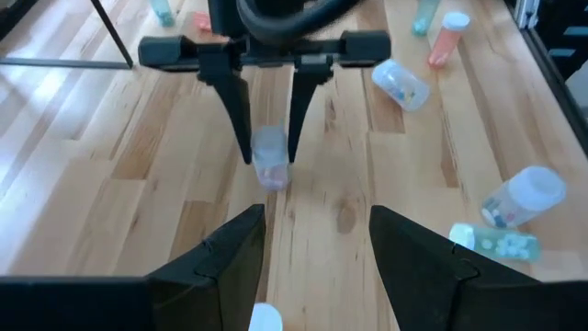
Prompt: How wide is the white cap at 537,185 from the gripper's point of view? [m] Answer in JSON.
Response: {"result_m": 0.035}

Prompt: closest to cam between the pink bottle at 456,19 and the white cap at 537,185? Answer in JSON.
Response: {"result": "white cap"}

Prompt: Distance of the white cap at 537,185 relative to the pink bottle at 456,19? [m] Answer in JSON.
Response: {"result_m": 0.206}

